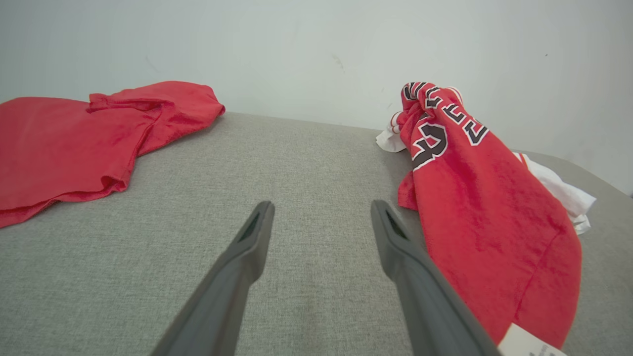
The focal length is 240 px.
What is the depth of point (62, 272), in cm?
14.5
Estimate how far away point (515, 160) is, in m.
0.209
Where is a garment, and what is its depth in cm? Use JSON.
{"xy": [500, 234], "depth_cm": 18.1}
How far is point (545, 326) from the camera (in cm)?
14.6
